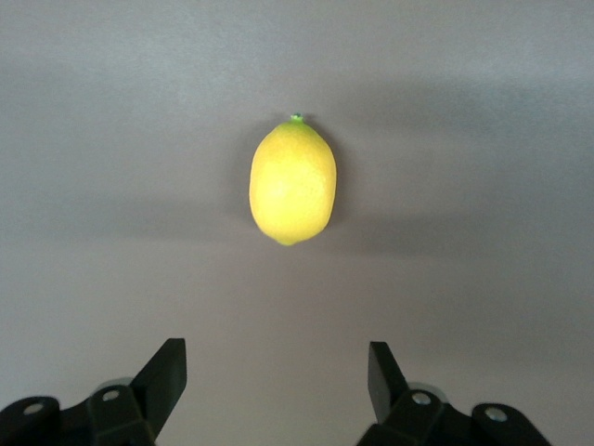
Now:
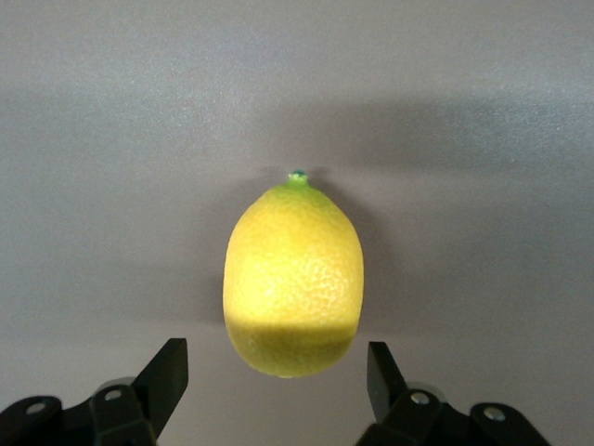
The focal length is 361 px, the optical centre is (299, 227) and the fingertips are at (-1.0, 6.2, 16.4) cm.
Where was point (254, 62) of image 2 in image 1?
[270, 41]
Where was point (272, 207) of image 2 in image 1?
[281, 134]
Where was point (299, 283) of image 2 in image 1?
[297, 177]
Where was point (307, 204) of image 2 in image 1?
[302, 133]
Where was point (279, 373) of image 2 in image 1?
[284, 239]
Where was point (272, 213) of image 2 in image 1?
[281, 137]
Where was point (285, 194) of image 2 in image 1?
[289, 127]
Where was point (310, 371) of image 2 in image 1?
[302, 235]
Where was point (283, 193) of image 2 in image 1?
[288, 126]
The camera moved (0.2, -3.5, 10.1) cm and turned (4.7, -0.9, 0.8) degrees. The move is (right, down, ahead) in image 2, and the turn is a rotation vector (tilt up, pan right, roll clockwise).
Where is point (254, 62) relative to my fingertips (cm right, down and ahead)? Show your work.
Same point in image 1: (270, 41)
Lens distortion: small
Corrected for the turn = (270, 41) rotated by (-4.7, 0.9, -0.8) degrees = (274, 78)
Shift in x = 274 - 254 = 20 px
Pixels from centre = 274 - 299 = -25 px
Depth = (focal length * move right - pixels from centre * move ahead) / shift = (361 * 0.2 - (-25) * 10.1) / 20 = (72.2 - (-252.5)) / 20 = 324.7 / 20 = 16.2 cm
Right of the camera = (x - centre x) * depth / focal length = (254 - 299) * 16.2 / 361 = -2.0 cm
Down from the camera = (y - centre y) * depth / focal length = (62 - 227) * 16.2 / 361 = -7.4 cm
From the fingertips = (right, down, depth) - fingertips = (-2.0, -7.4, 16.2) - (-1.0, 6.2, 16.4) = (-1.0, -13.6, -0.2) cm
Is that point where the fingertips would close? no
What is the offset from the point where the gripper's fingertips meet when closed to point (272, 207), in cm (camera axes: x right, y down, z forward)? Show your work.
Same point in image 1: (281, 134)
Lens distortion: small
Corrected for the turn = (281, 134) rotated by (-4.7, 0.9, -0.8) degrees = (286, 165)
Shift in y = 165 - 207 = -42 px
Pixels from centre = 165 - 227 = -62 px
Depth = (focal length * move down - pixels from centre * move ahead) / shift = (361 * (-3.5) - (-62) * 10.1) / (-42) = (-1263.5 - (-626.2)) / (-42) = -637.3 / (-42) = 15.2 cm
Right of the camera = (x - centre x) * depth / focal length = (272 - 299) * 15.2 / 361 = -1.1 cm
Down from the camera = (y - centre y) * depth / focal length = (207 - 227) * 15.2 / 361 = -0.8 cm
From the fingertips = (right, down, depth) - fingertips = (-1.1, -0.8, 15.2) - (-1.0, 6.2, 16.4) = (-0.1, -7.0, -1.2) cm
Is that point where the fingertips would close? no
